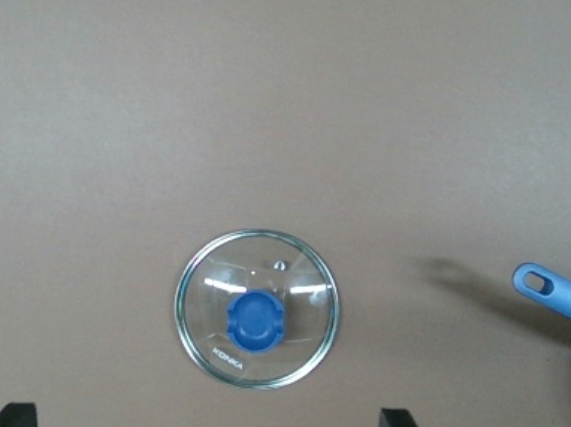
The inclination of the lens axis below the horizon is 86 degrees.
